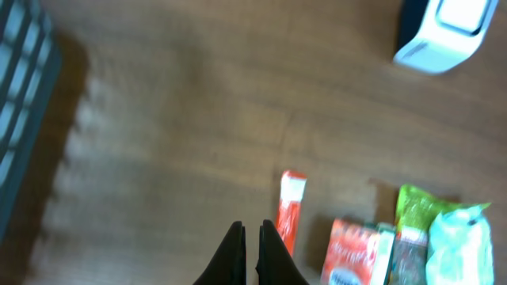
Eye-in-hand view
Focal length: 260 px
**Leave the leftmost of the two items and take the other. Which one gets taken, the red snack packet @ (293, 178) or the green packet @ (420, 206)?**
The green packet.

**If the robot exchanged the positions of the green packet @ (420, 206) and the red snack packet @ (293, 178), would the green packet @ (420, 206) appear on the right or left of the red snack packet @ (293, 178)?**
Left.

